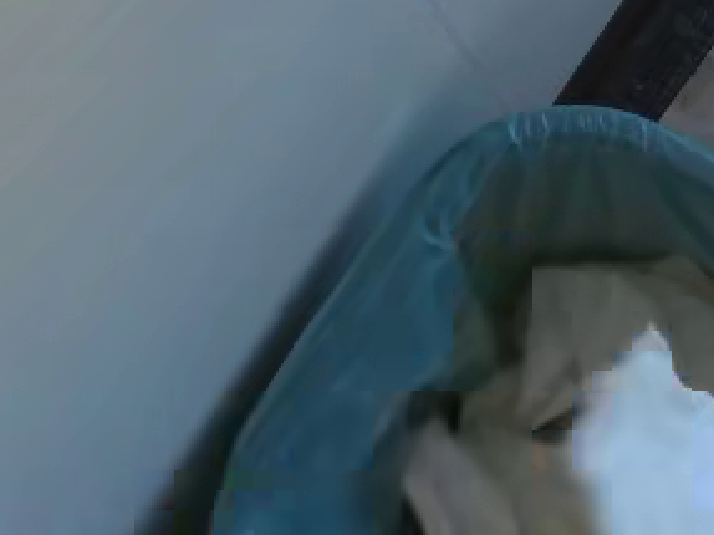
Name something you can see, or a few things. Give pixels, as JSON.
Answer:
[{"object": "trash bin", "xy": [327, 498]}]

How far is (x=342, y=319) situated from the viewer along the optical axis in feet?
1.787

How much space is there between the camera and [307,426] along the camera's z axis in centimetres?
56.9

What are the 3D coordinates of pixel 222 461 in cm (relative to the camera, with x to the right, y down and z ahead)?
(-5.7, 8.2, 62.6)

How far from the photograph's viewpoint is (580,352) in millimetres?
721

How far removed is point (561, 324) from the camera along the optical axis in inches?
28.45

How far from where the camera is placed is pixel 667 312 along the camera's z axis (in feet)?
2.423

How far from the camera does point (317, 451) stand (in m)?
0.582

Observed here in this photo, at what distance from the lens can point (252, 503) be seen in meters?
0.565

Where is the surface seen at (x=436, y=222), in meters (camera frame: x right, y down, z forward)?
(0.029, -0.016, 0.546)

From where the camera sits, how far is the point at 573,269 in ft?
2.361
